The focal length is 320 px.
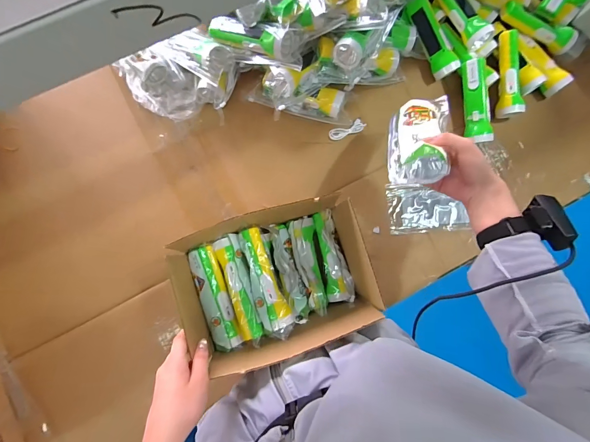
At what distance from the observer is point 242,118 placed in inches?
26.08

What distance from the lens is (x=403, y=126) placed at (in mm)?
493

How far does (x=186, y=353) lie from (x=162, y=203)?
1.046 feet

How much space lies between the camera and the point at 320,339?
1.451 feet

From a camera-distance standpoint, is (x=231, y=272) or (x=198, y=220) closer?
(x=231, y=272)

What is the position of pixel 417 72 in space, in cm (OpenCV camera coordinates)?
(26.8, -32.6, 69.9)

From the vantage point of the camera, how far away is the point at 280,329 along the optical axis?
49.3 centimetres

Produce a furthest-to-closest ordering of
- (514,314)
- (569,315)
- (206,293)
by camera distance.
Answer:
(206,293), (514,314), (569,315)

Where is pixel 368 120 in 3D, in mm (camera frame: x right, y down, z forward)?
(155, -211, 671)

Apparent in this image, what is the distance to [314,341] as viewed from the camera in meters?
0.445

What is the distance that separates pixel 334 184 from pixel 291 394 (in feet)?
1.309

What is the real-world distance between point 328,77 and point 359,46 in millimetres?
93

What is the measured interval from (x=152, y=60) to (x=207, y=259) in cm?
40.7

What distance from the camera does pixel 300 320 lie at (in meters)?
0.545

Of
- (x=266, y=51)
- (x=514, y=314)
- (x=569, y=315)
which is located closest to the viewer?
(x=569, y=315)

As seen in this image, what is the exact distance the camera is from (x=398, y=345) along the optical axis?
0.332m

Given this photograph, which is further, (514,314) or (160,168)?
(160,168)

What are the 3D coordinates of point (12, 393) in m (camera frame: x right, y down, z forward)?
(-0.516, 0.315, 0.583)

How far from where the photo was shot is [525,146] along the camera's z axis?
722 millimetres

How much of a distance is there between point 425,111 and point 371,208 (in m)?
0.217

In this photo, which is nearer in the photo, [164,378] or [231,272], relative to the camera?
[164,378]

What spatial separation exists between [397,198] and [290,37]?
0.377 metres

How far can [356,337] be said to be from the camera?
1.465 feet
